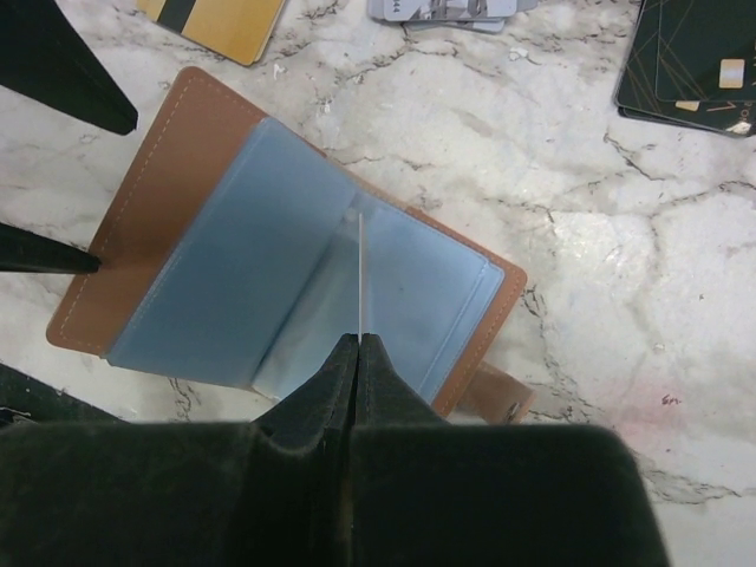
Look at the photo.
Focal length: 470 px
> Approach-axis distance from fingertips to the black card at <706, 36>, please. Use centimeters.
Roughly 10.9 cm.
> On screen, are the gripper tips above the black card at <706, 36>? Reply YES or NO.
NO.
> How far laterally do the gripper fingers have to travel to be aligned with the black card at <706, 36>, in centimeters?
My estimate is 13.5 cm right.
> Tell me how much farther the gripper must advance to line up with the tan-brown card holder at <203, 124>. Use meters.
0.054 m ahead.
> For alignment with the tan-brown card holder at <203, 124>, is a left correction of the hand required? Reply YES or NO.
YES
